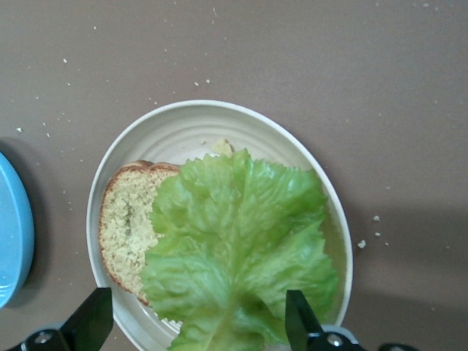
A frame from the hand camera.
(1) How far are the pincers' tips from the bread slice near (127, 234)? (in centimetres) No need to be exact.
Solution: 10 centimetres
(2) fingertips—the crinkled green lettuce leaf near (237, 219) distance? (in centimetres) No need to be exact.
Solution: 5 centimetres
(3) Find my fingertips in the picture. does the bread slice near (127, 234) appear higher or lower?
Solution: higher
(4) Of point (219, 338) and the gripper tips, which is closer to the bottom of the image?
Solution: point (219, 338)
